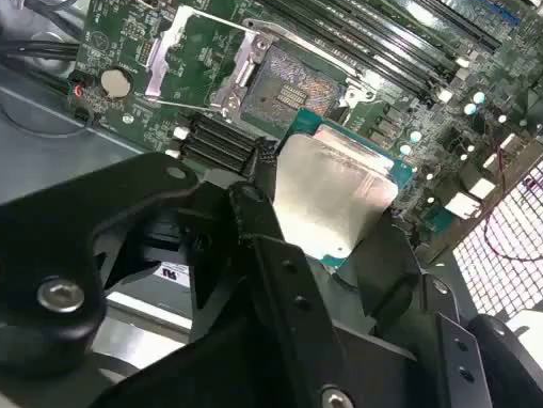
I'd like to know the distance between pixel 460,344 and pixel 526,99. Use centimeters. 26.7cm
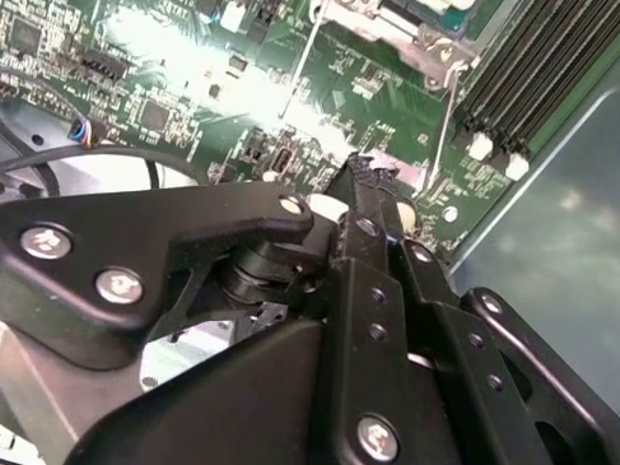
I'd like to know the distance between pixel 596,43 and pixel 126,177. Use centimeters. 22.4cm
